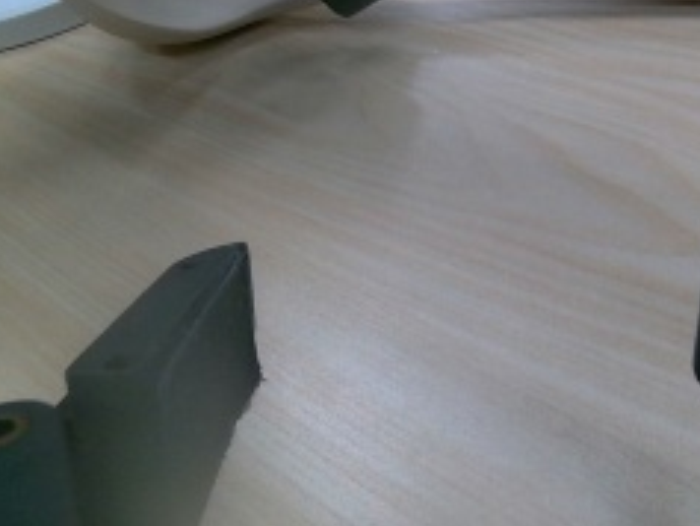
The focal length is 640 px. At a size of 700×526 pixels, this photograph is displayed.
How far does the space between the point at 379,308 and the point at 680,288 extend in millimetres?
74

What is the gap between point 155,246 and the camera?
0.639 ft

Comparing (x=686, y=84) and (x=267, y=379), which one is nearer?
(x=267, y=379)

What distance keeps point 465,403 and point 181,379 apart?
0.084 metres

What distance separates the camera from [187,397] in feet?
0.252

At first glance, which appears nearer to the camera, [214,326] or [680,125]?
[214,326]

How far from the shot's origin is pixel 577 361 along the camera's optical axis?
0.466 ft

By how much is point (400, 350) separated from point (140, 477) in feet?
0.297

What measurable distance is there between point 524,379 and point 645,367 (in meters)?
0.027

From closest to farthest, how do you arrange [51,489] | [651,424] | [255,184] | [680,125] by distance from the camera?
[51,489], [651,424], [680,125], [255,184]

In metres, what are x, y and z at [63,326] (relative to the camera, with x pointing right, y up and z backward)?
(-0.078, -0.017, -0.186)

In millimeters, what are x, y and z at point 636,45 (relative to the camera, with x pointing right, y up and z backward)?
(93, 71, -198)

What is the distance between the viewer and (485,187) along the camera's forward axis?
0.583ft

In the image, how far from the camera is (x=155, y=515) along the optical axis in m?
0.073

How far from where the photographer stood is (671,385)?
0.134 metres

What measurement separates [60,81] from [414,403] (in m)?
0.198

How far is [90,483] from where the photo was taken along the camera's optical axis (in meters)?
0.072

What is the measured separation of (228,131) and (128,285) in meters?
0.062

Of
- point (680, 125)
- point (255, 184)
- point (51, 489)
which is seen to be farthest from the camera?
point (255, 184)

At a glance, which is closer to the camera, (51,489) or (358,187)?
(51,489)

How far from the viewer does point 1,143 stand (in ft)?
0.799

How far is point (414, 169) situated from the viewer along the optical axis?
188 mm

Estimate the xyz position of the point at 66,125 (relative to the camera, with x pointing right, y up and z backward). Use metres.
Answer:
(-0.101, 0.050, -0.240)
